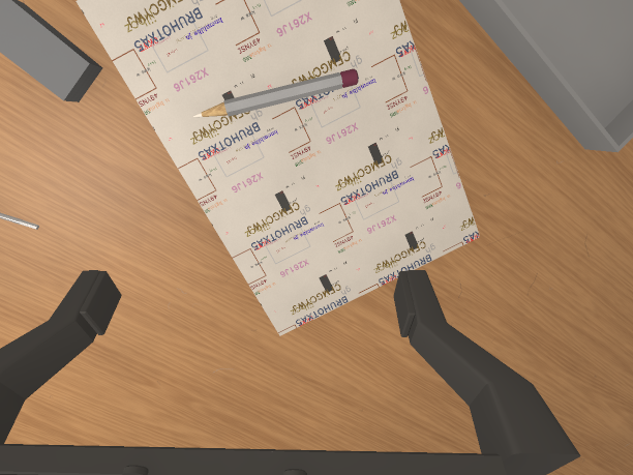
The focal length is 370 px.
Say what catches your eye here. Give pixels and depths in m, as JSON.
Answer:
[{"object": "pencil", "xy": [282, 94], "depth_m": 0.198}, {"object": "book", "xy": [301, 162], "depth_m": 0.219}, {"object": "block", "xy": [38, 49], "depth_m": 0.190}]

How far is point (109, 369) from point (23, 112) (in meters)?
0.189

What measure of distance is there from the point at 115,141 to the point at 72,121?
26 mm

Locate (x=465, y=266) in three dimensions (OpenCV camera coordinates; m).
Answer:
(0.117, 0.023, 0.293)

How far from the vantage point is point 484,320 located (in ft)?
1.024

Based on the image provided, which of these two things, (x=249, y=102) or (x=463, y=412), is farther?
(x=463, y=412)

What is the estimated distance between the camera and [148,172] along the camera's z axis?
235mm

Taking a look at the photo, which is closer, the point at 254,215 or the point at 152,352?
the point at 254,215

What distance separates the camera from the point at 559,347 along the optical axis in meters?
0.333

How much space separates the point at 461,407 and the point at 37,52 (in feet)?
1.335

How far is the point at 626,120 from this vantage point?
26.1cm

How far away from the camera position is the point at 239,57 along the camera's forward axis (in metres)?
0.196

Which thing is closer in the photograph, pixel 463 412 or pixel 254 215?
pixel 254 215

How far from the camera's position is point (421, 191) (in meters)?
0.236

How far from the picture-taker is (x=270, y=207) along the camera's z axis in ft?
0.737

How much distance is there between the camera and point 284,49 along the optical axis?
0.199 meters

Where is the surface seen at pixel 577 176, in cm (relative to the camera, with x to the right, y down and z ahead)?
(19.5, -4.6, 28.3)

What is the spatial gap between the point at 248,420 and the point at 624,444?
0.378 metres
